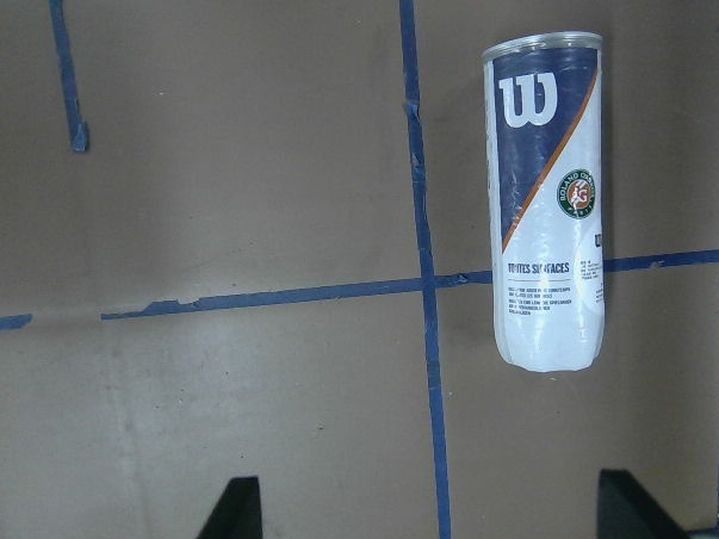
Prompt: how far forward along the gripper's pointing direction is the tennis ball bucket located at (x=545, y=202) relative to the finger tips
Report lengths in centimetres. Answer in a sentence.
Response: Along where the gripper points, the separation between its tips and the tennis ball bucket located at (x=545, y=202) is 19.7 centimetres.

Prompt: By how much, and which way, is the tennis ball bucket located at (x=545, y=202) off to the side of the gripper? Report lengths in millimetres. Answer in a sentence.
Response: In the left-right direction, the tennis ball bucket located at (x=545, y=202) is displaced from the claw by 89 millimetres to the right.

